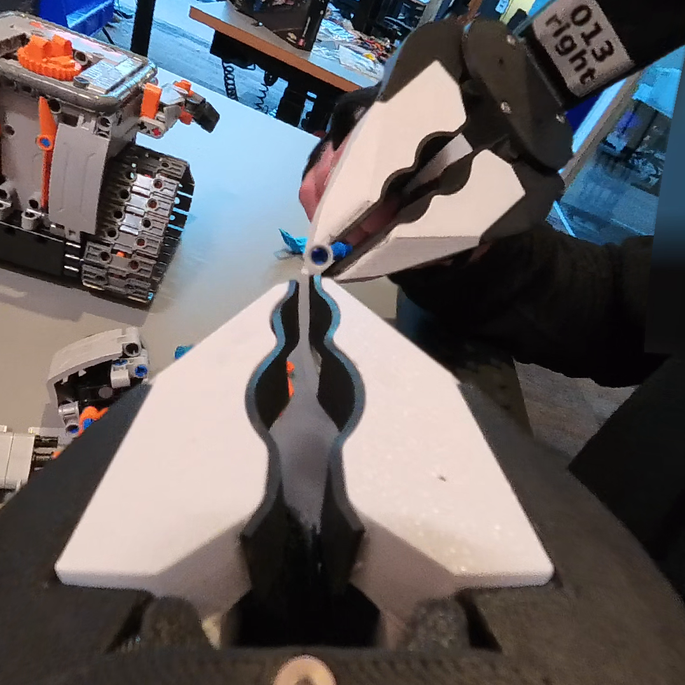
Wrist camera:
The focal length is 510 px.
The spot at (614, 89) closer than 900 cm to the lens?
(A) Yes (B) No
(A) Yes
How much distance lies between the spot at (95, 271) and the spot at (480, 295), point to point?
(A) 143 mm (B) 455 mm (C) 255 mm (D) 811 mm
(C) 255 mm
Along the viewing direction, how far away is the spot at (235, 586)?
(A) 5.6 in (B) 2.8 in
(B) 2.8 in
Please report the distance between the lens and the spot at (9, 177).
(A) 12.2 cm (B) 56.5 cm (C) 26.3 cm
(C) 26.3 cm
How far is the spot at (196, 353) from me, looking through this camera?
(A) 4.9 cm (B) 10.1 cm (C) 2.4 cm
(B) 10.1 cm
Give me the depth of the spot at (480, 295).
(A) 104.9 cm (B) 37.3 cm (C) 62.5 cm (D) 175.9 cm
(B) 37.3 cm
